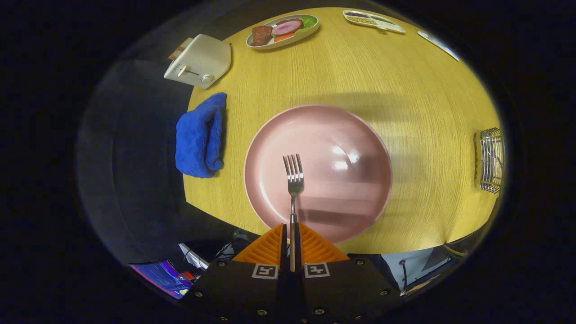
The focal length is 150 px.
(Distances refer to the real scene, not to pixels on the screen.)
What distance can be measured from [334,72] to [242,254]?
277 mm

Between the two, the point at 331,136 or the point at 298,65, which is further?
the point at 298,65

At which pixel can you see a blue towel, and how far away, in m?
(200, 137), 0.225 m

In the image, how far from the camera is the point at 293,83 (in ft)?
0.68

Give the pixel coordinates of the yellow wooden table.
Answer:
(405,89)

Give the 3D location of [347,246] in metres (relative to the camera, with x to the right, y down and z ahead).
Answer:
(0.083, 0.135, 0.179)

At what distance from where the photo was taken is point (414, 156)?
0.14 m

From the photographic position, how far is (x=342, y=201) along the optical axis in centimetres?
17.6

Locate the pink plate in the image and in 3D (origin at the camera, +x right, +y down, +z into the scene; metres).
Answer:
(360, 198), at (0.084, 0.042, 0.163)

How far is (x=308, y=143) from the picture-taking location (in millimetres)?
192

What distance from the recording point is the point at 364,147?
0.510 ft

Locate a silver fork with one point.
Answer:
[293, 180]

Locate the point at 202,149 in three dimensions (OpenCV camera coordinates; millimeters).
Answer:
(-160, -38, 229)

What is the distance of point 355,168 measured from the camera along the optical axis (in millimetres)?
167

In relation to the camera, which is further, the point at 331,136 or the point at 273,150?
the point at 273,150

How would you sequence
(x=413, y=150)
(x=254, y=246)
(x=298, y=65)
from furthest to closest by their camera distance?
(x=298, y=65) > (x=413, y=150) > (x=254, y=246)

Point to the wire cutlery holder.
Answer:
(490, 159)

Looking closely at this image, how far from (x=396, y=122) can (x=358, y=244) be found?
200 millimetres

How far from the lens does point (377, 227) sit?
0.16 meters

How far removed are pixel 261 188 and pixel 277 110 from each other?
0.471 ft

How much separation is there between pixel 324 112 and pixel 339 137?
0.132 feet

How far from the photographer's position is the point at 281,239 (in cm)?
10.9

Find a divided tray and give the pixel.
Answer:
[374,20]
